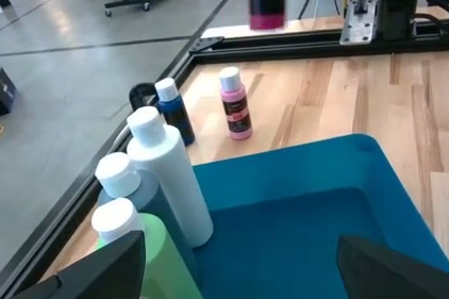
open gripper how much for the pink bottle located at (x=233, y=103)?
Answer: about 3.4 centimetres
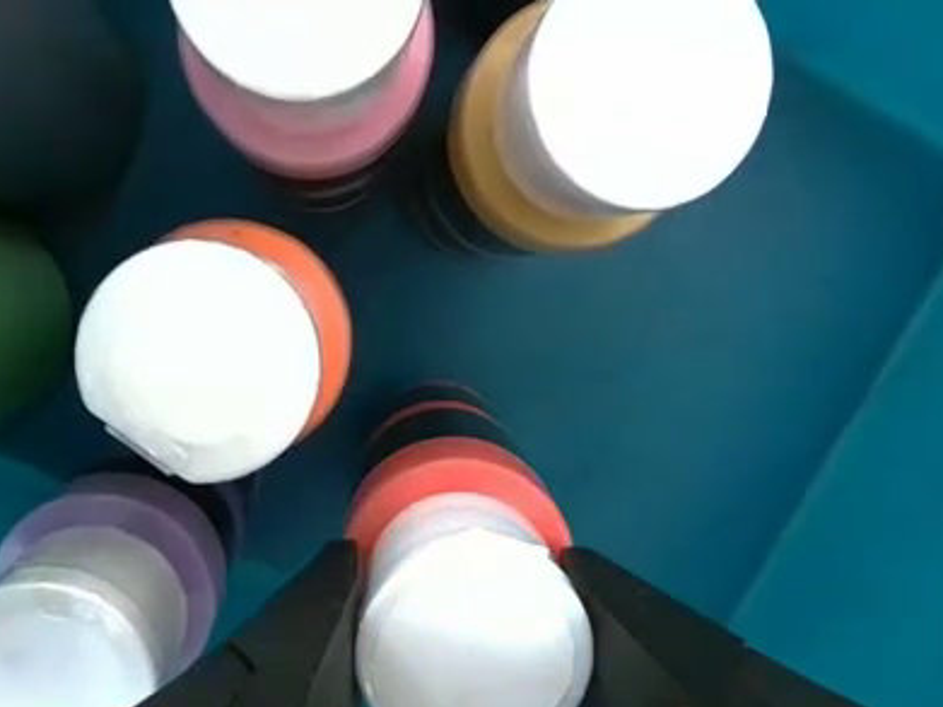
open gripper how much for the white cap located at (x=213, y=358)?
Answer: about 2.6 centimetres
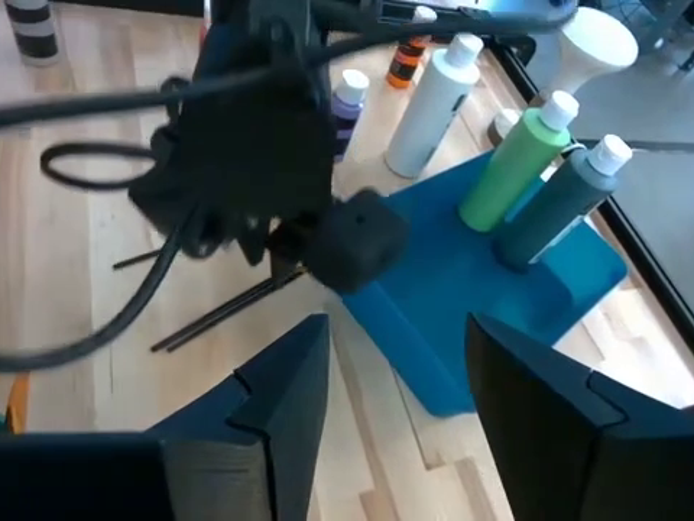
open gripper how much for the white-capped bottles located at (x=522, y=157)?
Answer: about 4.8 centimetres
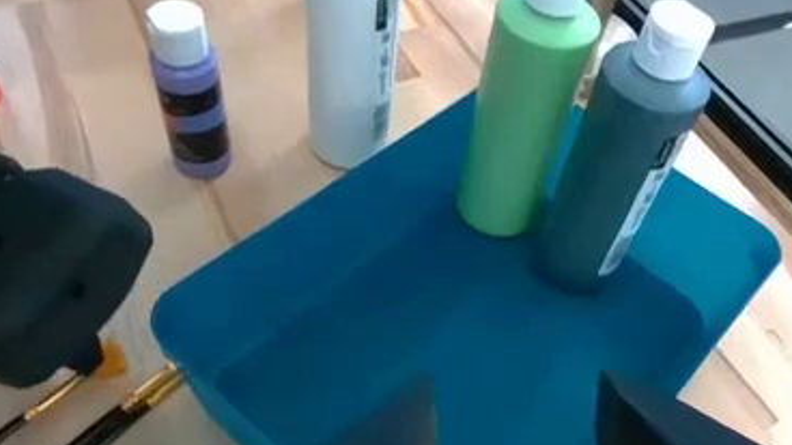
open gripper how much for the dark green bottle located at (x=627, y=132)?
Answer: about 4.7 centimetres
